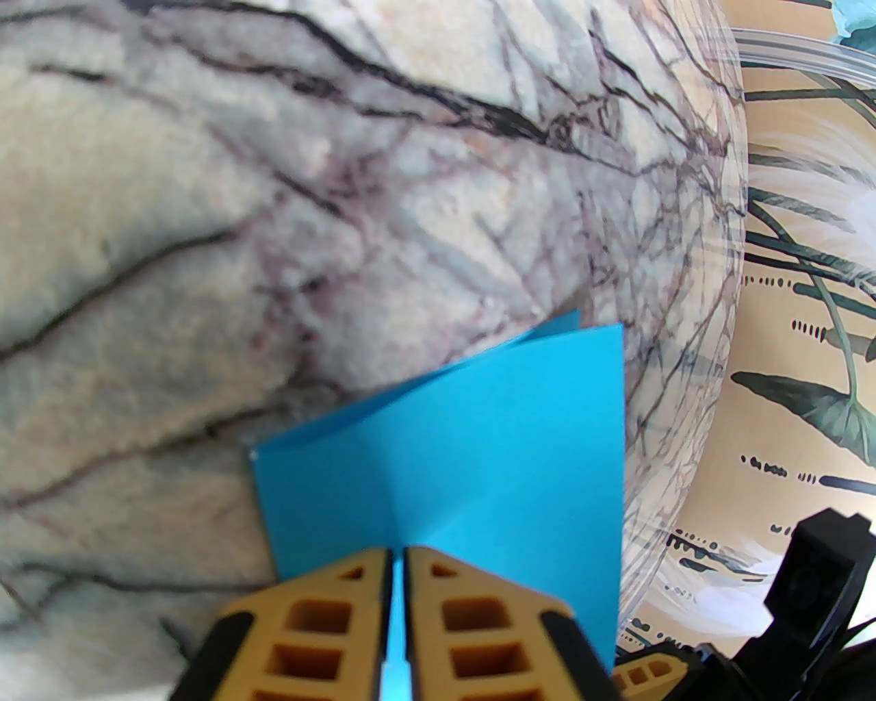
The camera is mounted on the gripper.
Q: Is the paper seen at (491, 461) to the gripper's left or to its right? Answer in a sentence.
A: Pretty sure it's right.
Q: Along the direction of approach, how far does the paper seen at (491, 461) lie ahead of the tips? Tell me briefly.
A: Roughly 1.8 cm ahead of the tips.
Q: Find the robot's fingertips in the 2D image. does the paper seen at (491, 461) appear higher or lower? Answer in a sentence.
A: In the 2D image, the paper seen at (491, 461) appears higher than the robot's fingertips.
